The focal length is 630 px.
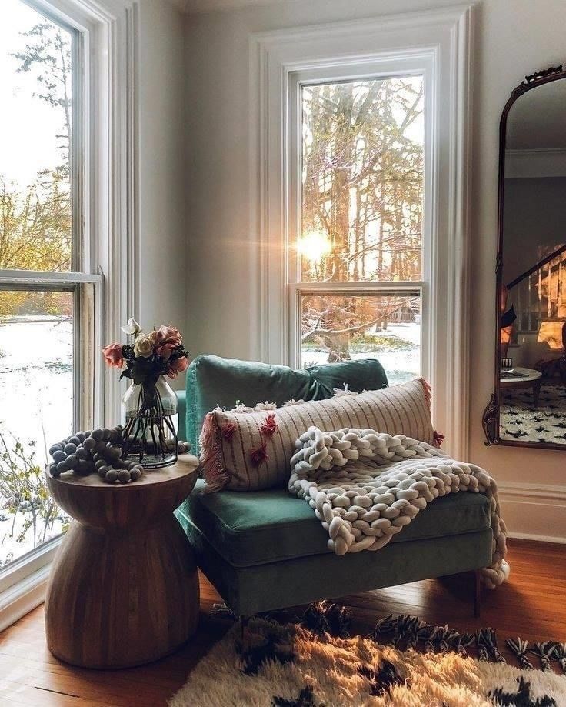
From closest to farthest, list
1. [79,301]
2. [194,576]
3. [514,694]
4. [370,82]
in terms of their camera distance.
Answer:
[514,694]
[194,576]
[79,301]
[370,82]

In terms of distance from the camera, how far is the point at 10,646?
6.39ft

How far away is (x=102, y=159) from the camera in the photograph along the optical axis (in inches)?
102

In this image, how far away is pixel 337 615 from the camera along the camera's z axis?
2107mm

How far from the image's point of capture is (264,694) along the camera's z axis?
5.56 ft

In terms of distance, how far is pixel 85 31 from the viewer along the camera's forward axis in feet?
8.23

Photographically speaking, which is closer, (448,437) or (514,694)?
(514,694)

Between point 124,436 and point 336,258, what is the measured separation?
150 cm

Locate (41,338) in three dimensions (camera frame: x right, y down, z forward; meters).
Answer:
(-0.89, -0.06, 2.31)

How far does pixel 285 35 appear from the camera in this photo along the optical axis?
299 centimetres

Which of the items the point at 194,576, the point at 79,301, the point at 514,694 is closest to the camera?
the point at 514,694

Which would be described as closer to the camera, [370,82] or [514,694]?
[514,694]

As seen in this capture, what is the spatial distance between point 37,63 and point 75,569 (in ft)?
5.82

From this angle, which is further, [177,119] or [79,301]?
[177,119]

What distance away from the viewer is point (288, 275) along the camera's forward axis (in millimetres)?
3127

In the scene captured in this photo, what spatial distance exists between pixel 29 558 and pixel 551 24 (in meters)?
3.01

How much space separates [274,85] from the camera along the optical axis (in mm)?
3041

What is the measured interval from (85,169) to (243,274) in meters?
0.91

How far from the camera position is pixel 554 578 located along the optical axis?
2.44 metres

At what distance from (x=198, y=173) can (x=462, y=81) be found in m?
1.32

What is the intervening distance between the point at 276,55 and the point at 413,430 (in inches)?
76.0

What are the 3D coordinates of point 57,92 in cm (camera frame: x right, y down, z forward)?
(-86, -100, 240)

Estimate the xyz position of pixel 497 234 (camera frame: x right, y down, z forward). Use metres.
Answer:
(0.95, -0.53, 2.79)
